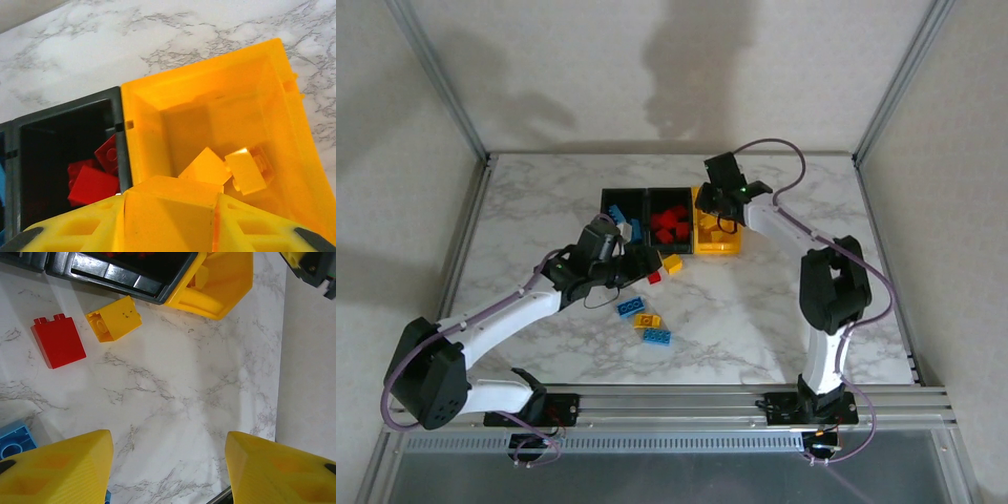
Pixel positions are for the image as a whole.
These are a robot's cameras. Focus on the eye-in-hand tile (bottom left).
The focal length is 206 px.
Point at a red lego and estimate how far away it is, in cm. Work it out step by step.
Location: (57, 340)
Edge pixels: (50, 321), (66, 364)
Size in the image = sqrt((66 - 50)**2 + (364 - 321)**2) = 46 px
True size ~ 3.8 cm
Distance from the camera = focal length * true size / size in the image = 206 * 3.8 / 46 = 17.0 cm
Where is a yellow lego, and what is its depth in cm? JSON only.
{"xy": [113, 319], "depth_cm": 19.3}
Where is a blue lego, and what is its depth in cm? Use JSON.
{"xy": [13, 443], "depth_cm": 15.3}
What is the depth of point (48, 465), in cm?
6.7
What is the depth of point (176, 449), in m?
0.313
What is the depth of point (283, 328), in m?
0.644
